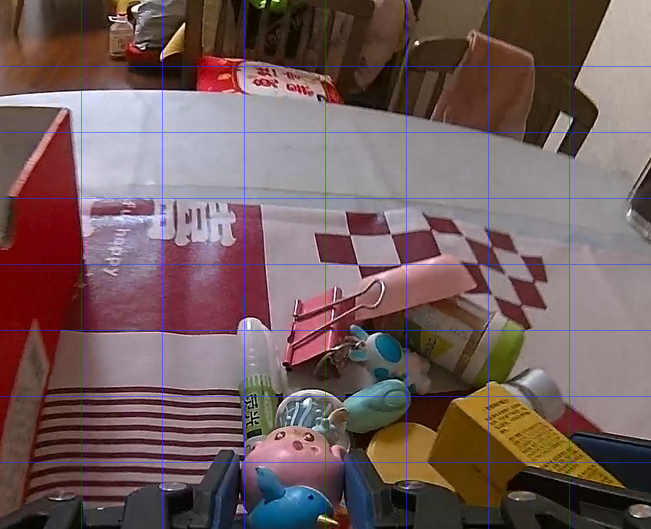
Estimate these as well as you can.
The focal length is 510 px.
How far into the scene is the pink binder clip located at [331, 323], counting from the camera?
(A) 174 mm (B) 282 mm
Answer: B
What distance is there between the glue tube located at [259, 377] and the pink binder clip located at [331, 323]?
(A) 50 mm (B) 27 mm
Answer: A
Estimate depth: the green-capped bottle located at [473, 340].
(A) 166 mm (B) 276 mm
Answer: B
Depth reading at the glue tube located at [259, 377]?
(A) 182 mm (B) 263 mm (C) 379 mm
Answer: B
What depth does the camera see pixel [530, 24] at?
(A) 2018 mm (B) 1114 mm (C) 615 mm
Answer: A
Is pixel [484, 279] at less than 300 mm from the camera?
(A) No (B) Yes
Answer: A
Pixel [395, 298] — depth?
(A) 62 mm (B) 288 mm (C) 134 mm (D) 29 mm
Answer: B
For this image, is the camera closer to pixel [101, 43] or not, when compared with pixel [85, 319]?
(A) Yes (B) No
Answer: B
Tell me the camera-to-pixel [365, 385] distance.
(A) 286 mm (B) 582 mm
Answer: A
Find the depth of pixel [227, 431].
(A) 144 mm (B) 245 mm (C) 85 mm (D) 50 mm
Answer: B
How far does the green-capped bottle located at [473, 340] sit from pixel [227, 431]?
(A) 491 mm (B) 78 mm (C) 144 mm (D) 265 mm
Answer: C
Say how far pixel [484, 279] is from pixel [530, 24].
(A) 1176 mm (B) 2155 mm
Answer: B
